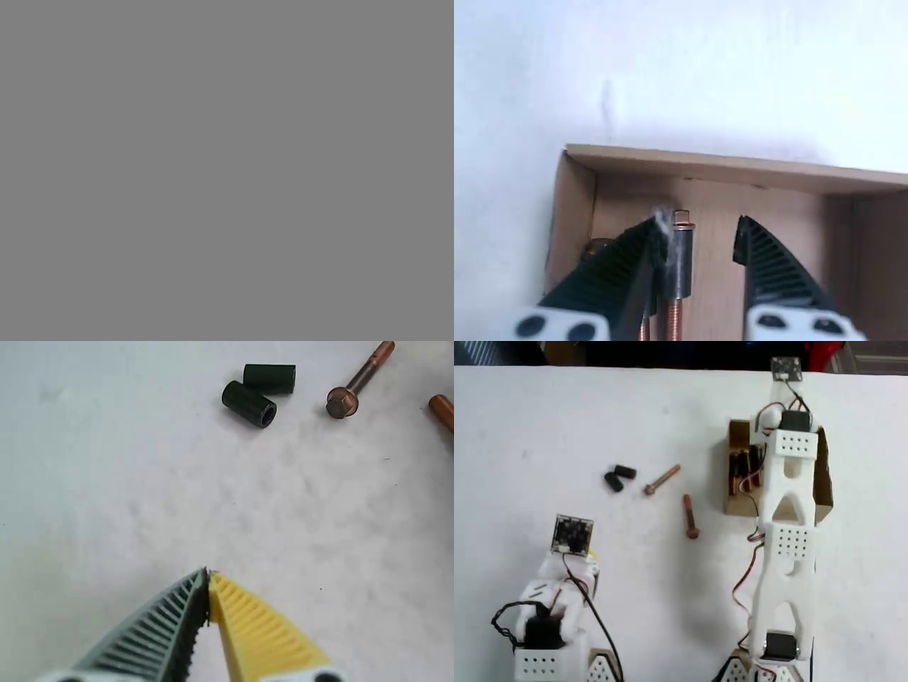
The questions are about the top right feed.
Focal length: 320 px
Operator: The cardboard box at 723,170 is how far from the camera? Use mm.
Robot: Close to 128 mm.
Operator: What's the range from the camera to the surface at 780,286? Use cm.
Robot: Close to 9.0 cm.
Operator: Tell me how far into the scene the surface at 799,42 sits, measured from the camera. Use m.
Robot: 0.165 m.
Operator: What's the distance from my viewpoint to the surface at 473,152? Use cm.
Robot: Around 16.4 cm.
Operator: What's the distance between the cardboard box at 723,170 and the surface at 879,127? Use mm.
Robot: 96 mm
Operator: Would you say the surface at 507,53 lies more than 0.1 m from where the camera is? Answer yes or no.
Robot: Yes.
